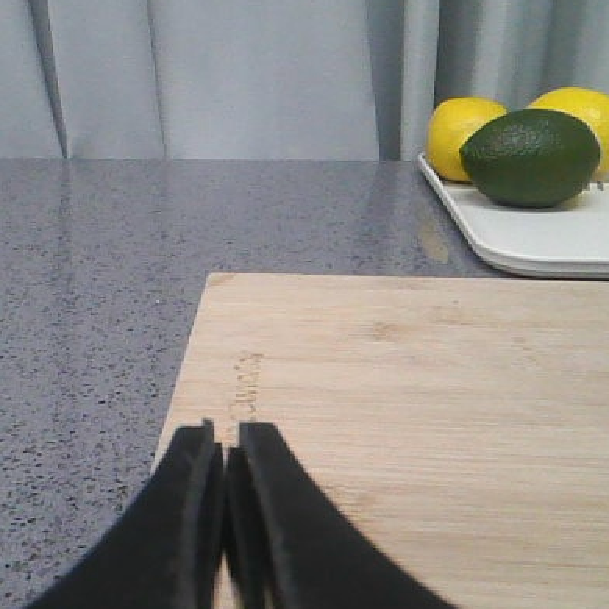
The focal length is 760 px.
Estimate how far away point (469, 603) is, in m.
0.18
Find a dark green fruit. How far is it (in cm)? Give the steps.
Position in the image: (533, 158)
Opposite edges: (510, 113), (555, 203)
Size in the image = √((555 − 510)² + (203 − 113)²) = 101 px
Physical size ≈ 6.7 cm
Distance from the camera = focal length × physical size ÷ size in the image = 760 × 6.7 ÷ 101 = 50.4 cm
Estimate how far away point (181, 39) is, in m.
0.65
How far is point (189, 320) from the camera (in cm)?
37.4
